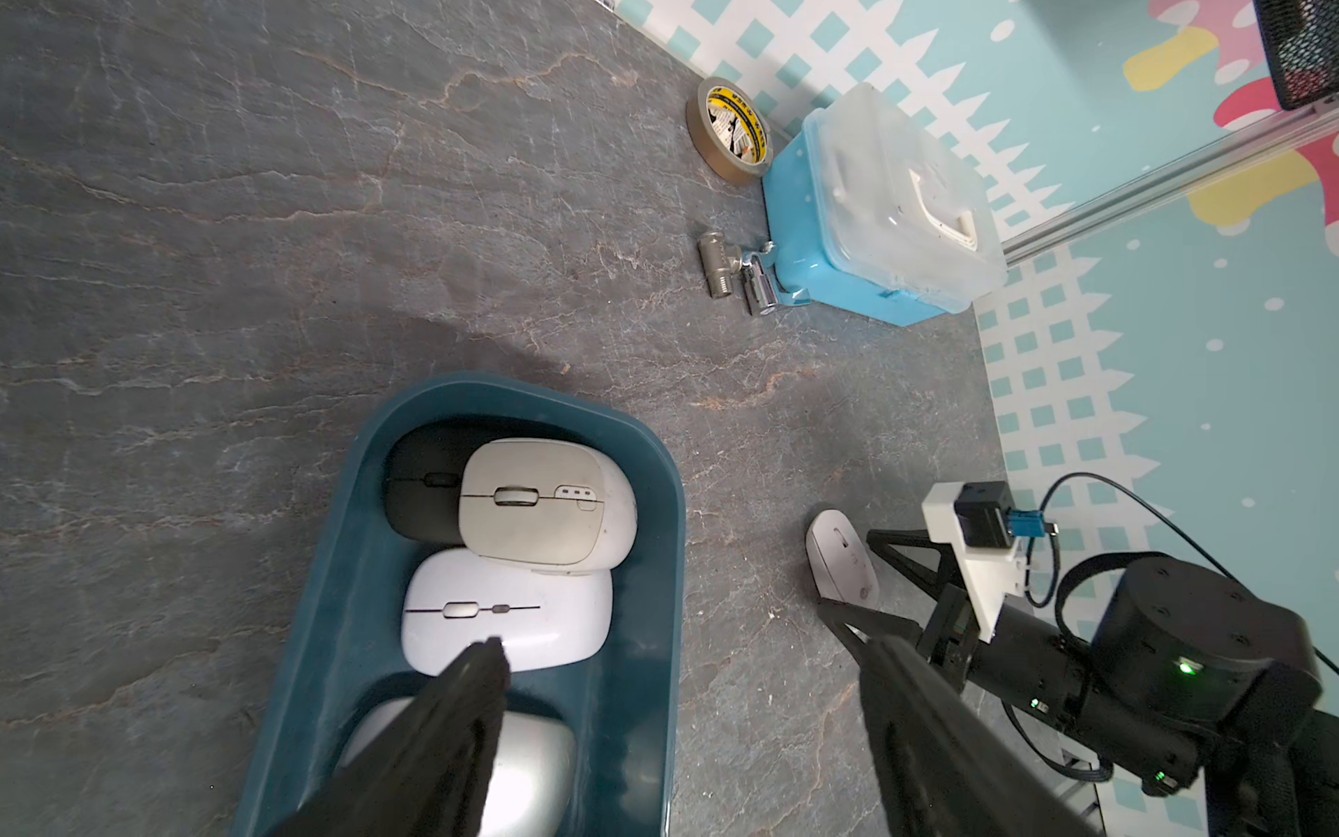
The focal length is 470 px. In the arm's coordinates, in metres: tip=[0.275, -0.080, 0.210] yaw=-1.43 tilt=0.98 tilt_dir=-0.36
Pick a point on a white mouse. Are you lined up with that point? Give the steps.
White mouse: pixel (471, 597)
Going straight down, the gripper lands at: (459, 621)
Offset right in the picture ~ -0.001 m
Offset up in the picture ~ 0.012 m
Picture right, in the arm's axes = (cos(yaw), sin(yaw)) = (cos(-1.43), sin(-1.43)) = (0.140, -0.990)
Picture up, in the arm's axes = (-sin(yaw), cos(yaw)) = (0.990, 0.140)
Move = offset right * picture right + offset up * picture up = -0.001 * (0.140, -0.990) + 0.012 * (0.990, 0.140) = (0.012, 0.003) m
Goal = tip + move = (0.275, -0.080) + (0.012, 0.003) = (0.287, -0.077) m
Distance to move = sqrt(0.012**2 + 0.003**2) = 0.012 m
Lined up (within 0.02 m)? 0.012 < 0.02, so yes
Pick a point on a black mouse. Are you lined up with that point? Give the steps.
Black mouse: pixel (429, 455)
Going straight down, the gripper lands at: (459, 621)
Offset right in the picture ~ -0.030 m
Offset up in the picture ~ 0.076 m
Picture right, in the arm's axes = (cos(yaw), sin(yaw)) = (cos(-1.43), sin(-1.43)) = (0.140, -0.990)
Picture up, in the arm's axes = (-sin(yaw), cos(yaw)) = (0.990, 0.140)
Move = offset right * picture right + offset up * picture up = -0.030 * (0.140, -0.990) + 0.076 * (0.990, 0.140) = (0.071, 0.040) m
Goal = tip + move = (0.275, -0.080) + (0.071, 0.040) = (0.346, -0.040) m
Distance to move = sqrt(0.071**2 + 0.040**2) = 0.081 m
Lined up (within 0.02 m)? 0.081 >= 0.02, so no
